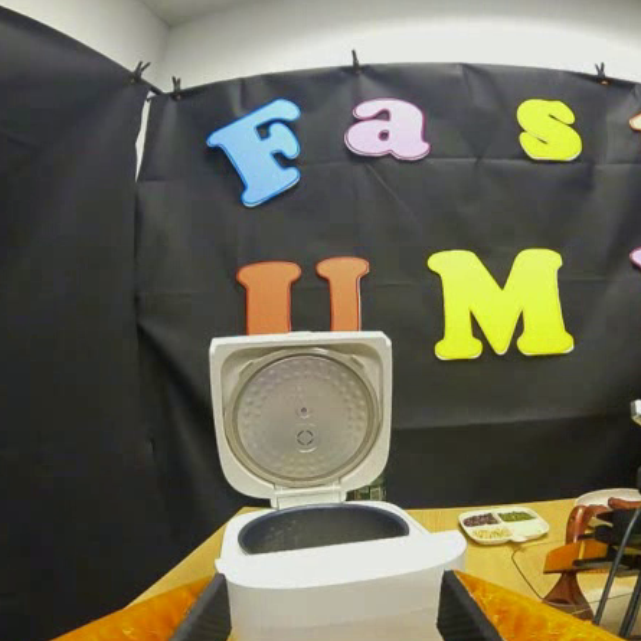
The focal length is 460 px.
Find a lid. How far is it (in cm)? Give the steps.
Pixel: (298, 382)
Endpoints: (215, 425), (388, 412)
Size in the image = sqrt((388 - 215)^2 + (425 - 412)^2) = 173 px
Physical size: about 21.6 cm
Distance from the camera = focal length * physical size / size in the image = 460 * 21.6 / 173 = 57.4 cm
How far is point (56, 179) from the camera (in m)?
0.73
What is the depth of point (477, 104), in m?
0.96
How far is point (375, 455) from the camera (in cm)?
58.9
